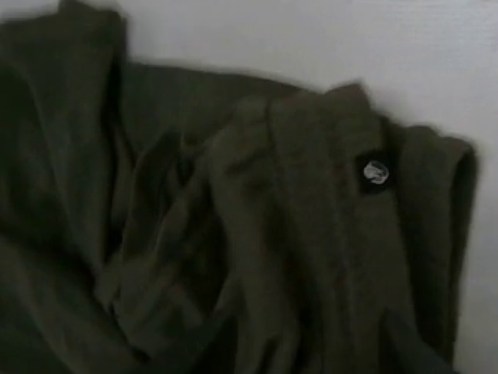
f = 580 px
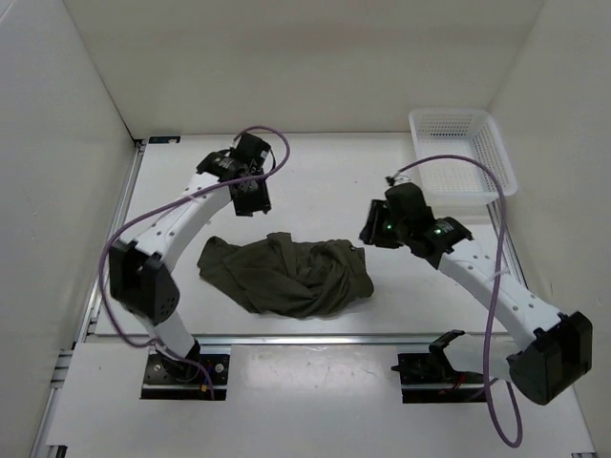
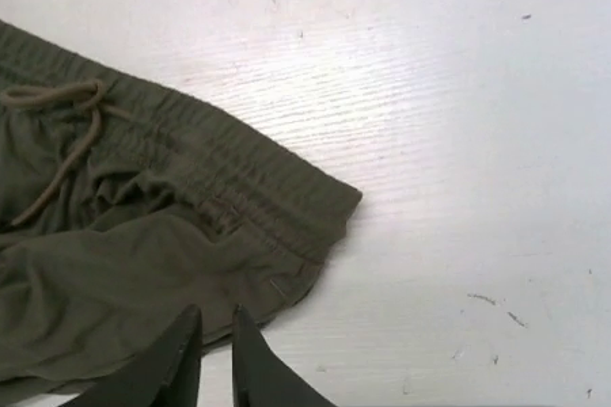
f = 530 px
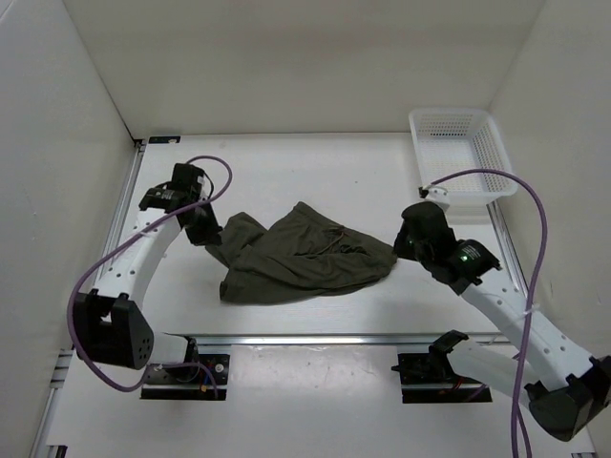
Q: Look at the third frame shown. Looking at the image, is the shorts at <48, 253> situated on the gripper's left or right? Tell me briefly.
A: Looks like left.
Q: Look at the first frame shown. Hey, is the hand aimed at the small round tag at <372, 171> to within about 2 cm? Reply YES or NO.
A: NO
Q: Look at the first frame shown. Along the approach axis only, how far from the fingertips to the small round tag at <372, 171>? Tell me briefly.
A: Approx. 11.3 cm.
